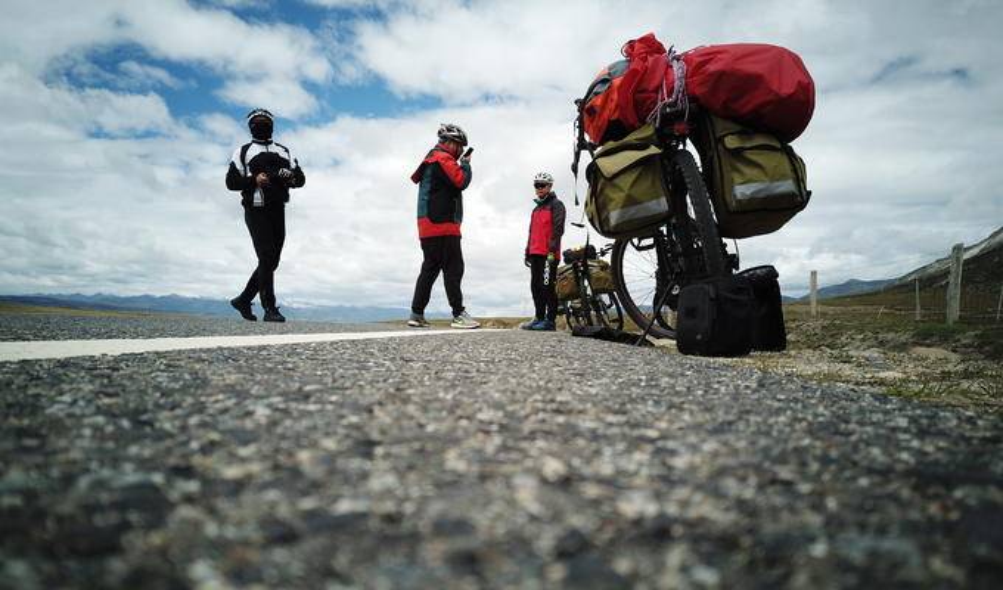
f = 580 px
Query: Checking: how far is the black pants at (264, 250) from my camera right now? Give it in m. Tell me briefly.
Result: Somewhere near 4.74 m.
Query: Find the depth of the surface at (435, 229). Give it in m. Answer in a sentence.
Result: I'd say 5.12 m.
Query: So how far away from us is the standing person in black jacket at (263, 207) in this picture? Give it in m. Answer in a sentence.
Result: The standing person in black jacket at (263, 207) sits about 4.74 m away.
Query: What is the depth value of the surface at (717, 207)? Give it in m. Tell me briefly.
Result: 2.93 m, roughly.
